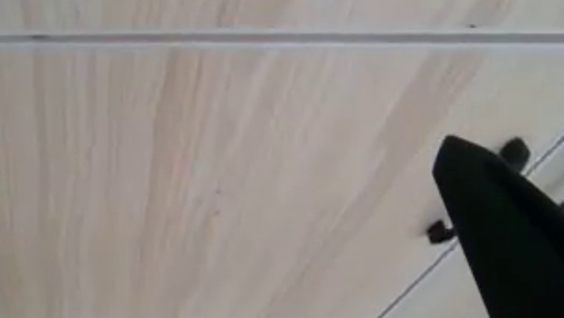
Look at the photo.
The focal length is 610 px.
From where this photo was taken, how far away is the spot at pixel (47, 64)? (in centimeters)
30.0cm.
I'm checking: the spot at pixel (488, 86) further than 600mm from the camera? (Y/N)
N.
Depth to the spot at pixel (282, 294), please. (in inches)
I'd say 26.8in.
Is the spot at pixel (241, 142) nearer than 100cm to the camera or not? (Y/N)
Y.
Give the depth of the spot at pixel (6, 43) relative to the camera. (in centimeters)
Roughly 28.2cm from the viewpoint.
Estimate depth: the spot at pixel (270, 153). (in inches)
It's 17.2in away.
